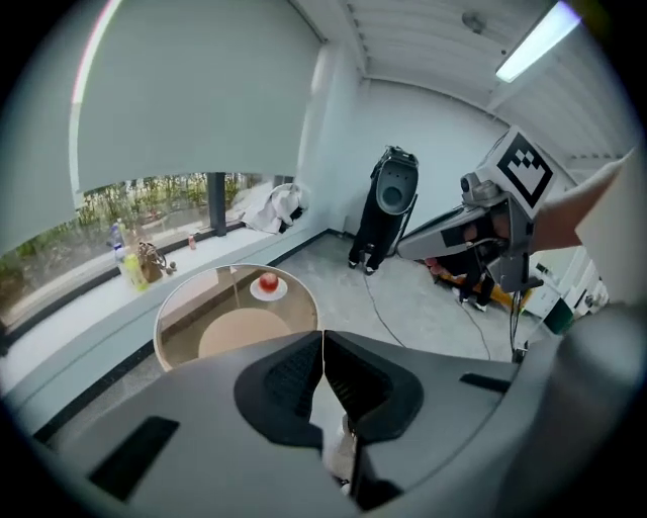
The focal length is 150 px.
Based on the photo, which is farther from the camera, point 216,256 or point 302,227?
point 302,227

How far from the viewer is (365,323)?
4.142ft

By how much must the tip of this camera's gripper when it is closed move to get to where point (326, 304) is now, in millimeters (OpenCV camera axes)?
(8, 371, 1272)

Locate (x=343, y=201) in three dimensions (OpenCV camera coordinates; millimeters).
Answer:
(367, -1100, 2851)

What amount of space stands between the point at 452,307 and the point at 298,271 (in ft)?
6.811

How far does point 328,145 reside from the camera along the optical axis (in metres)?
1.741

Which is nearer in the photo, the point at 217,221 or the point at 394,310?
the point at 217,221

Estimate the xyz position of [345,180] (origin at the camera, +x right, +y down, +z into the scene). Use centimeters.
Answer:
(39.2, -146.1, 266.9)

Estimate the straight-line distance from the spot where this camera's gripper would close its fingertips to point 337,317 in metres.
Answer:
1.251

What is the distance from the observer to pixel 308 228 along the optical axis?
220.1 cm

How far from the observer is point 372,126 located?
2107mm

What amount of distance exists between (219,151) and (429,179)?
115.76 inches

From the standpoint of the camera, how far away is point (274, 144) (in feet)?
4.090

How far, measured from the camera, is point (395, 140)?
209.3 cm

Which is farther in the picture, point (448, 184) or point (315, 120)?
point (448, 184)

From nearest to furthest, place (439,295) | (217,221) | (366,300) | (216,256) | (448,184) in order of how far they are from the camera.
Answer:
(216,256) → (217,221) → (366,300) → (439,295) → (448,184)

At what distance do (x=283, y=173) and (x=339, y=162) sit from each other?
48.58 inches

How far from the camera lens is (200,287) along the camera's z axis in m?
0.620

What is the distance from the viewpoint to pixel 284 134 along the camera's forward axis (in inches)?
50.84

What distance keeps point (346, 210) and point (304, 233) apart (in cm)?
119.1

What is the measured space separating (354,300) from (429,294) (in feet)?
3.821

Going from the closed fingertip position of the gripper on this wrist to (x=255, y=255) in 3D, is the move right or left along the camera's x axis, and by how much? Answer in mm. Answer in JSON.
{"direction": "left", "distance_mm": 639}

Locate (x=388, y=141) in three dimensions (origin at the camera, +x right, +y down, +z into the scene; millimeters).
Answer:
(1108, -2023, 2138)

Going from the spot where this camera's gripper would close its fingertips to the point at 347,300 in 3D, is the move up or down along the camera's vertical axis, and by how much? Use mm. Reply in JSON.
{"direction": "down", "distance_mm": 371}

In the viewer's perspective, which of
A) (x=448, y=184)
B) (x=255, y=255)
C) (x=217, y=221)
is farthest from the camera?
(x=448, y=184)

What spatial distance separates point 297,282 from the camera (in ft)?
2.543

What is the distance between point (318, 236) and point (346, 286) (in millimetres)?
1323
